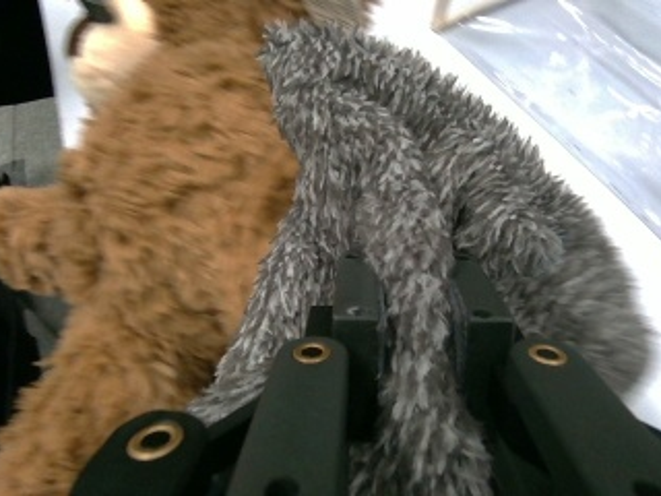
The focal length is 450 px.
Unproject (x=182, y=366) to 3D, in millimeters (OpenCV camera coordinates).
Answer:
(-48, 39, 151)

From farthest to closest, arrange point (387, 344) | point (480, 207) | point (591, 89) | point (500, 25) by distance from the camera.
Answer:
point (500, 25), point (591, 89), point (480, 207), point (387, 344)

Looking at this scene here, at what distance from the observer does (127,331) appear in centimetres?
15.1

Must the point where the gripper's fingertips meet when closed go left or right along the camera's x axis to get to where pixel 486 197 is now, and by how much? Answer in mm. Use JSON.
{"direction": "right", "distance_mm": 23}

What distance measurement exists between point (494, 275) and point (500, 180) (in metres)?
0.03

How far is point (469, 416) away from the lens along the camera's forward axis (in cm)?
7.5

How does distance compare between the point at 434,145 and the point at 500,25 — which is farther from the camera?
the point at 500,25

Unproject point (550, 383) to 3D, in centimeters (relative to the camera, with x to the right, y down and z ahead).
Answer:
(3.1, 1.9, 6.1)

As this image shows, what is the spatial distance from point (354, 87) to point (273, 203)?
0.05 m

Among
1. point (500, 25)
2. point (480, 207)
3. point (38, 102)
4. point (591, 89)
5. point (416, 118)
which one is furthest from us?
point (38, 102)

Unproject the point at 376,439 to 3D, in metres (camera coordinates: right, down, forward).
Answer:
(0.008, 0.032, 0.074)

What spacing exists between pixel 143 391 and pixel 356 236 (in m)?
0.09

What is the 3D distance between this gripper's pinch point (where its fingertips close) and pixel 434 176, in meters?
0.03

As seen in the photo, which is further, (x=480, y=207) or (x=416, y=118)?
(x=416, y=118)

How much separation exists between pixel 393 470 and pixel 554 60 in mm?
324

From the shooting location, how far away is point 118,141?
0.506 feet

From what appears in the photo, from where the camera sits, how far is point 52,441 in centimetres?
13.9

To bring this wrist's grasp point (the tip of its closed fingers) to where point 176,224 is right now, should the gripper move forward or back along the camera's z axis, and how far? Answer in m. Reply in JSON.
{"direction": "forward", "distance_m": 0.033}

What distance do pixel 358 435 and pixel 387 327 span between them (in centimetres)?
1.9

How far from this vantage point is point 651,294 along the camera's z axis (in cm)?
20.2

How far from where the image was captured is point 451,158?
0.12 metres

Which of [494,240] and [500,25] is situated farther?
[500,25]

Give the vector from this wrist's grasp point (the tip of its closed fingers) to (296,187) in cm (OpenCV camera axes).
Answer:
(-2.5, -2.3, 1.0)

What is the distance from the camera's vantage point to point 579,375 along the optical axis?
62 mm

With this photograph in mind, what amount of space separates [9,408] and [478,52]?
395 millimetres

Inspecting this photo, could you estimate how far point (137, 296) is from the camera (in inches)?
5.79

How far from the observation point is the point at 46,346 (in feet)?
1.10
